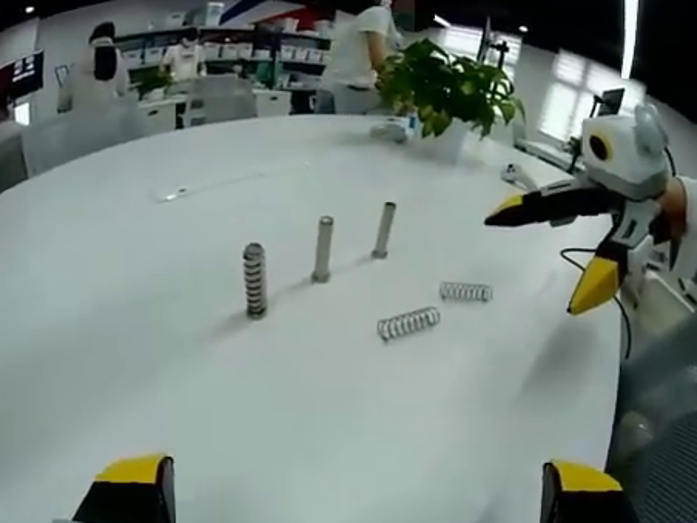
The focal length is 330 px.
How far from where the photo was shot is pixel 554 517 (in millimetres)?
55

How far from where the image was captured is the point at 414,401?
0.626 ft

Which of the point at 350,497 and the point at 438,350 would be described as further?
the point at 438,350

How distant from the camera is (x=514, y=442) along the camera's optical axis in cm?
16.8

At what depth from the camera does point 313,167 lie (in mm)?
591

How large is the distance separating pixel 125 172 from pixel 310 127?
2.051 ft

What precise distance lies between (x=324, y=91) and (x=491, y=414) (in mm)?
1657

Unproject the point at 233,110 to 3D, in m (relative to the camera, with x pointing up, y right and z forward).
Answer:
(1.221, -0.901, 2.282)

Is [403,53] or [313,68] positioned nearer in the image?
[403,53]

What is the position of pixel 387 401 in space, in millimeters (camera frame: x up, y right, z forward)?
(-87, 24, 190)

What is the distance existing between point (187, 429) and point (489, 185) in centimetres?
75.1

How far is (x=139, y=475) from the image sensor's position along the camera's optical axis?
6.8 cm

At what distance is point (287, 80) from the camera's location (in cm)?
497.6

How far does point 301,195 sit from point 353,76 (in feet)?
4.157

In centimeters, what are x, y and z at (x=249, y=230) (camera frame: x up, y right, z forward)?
(3.7, -11.1, 35.6)

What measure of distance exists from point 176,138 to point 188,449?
2.931ft

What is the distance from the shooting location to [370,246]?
14.03 inches

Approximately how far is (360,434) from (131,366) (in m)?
0.162

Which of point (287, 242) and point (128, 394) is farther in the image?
point (287, 242)

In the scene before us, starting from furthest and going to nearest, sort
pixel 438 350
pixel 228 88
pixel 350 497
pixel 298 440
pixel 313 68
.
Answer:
1. pixel 313 68
2. pixel 228 88
3. pixel 438 350
4. pixel 298 440
5. pixel 350 497

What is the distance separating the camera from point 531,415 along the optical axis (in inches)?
7.33

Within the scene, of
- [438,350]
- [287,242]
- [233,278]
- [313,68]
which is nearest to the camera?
[438,350]

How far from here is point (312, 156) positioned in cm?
66.0
